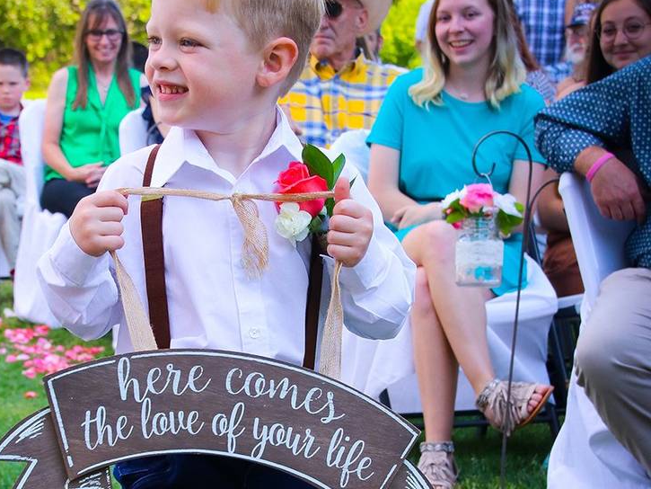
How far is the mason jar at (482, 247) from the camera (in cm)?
319.9
